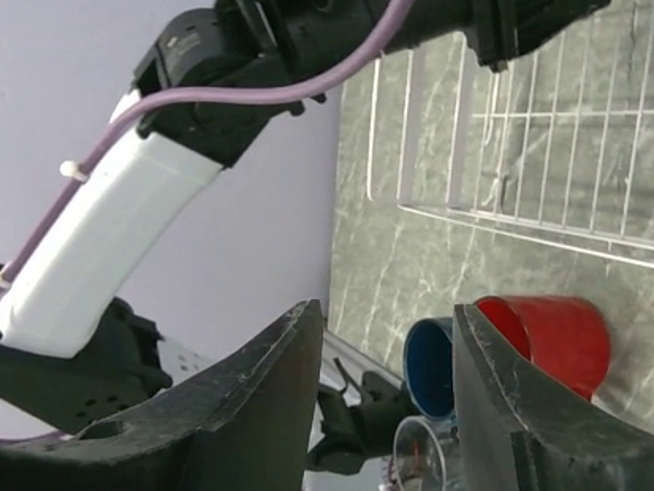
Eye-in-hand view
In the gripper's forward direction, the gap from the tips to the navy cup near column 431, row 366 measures 19.4 centimeters.
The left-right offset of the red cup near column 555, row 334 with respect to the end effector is 11.1 centimeters right.
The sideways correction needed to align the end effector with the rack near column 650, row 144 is 18.0 centimeters right.
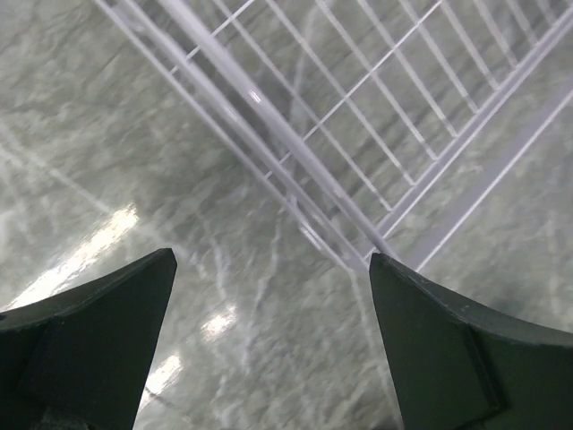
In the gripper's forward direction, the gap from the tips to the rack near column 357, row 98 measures 17.9 centimeters.
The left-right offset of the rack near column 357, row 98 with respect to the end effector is 6.3 centimeters right.
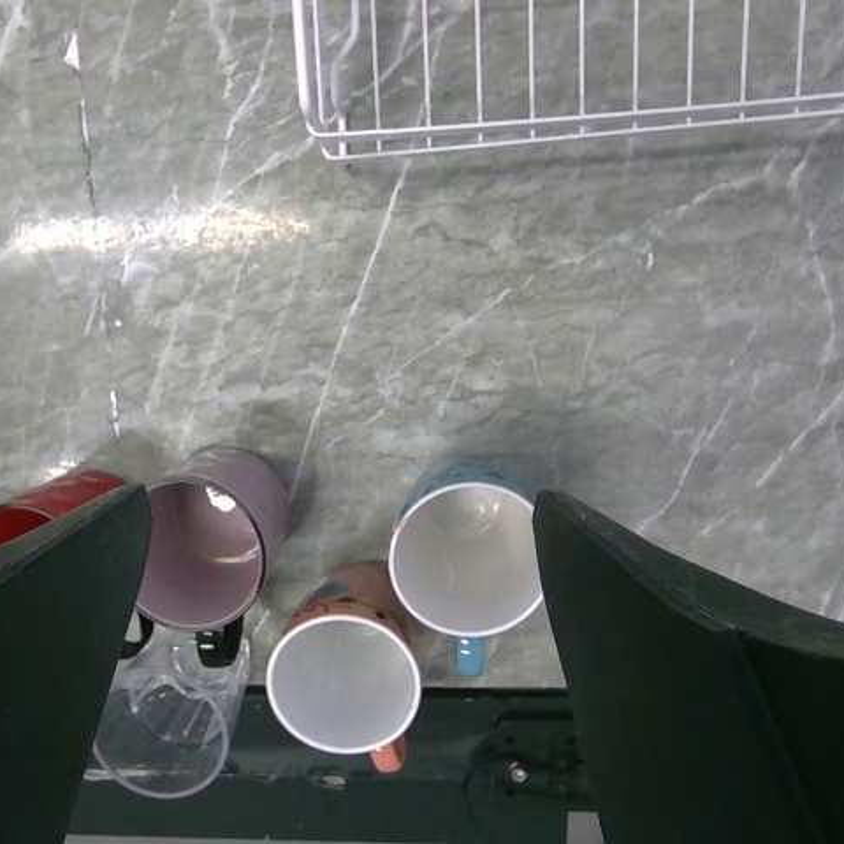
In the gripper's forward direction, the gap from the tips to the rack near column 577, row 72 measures 32.2 centimeters.
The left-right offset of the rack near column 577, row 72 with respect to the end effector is 12.6 centimeters right.
